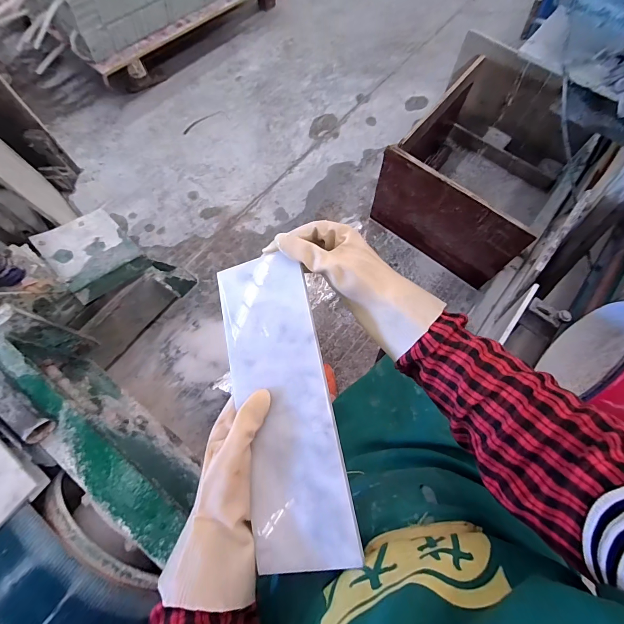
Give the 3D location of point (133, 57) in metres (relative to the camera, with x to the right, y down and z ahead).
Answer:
(-0.856, -1.231, 1.564)

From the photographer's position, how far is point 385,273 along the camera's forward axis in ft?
1.09

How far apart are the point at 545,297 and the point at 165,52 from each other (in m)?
2.14

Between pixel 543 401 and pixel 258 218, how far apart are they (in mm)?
1373

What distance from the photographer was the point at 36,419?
1.572 feet

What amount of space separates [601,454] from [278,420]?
0.26 metres

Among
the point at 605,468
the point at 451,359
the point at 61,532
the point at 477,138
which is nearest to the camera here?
the point at 605,468

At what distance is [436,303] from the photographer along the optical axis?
0.32 m

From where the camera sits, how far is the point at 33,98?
169.8 centimetres

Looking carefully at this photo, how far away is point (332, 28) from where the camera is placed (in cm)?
190.9

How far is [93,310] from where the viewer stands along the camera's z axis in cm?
102.5

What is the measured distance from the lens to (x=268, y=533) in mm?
313

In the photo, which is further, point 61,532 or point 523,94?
point 523,94

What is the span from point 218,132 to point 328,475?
1.78 meters

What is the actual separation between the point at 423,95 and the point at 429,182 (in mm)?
998

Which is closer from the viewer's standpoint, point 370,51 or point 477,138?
point 477,138

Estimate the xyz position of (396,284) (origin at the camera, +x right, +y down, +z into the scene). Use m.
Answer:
(0.088, -0.029, 0.329)

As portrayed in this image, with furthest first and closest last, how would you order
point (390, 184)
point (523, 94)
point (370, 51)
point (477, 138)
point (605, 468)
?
point (370, 51), point (477, 138), point (523, 94), point (390, 184), point (605, 468)

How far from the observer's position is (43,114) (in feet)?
5.55

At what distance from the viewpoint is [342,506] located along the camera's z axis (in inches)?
11.65

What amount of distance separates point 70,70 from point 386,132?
1.73 metres

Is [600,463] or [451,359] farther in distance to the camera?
[451,359]

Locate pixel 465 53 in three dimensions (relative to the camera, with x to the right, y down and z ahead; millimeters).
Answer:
(704, -1183, 1407)
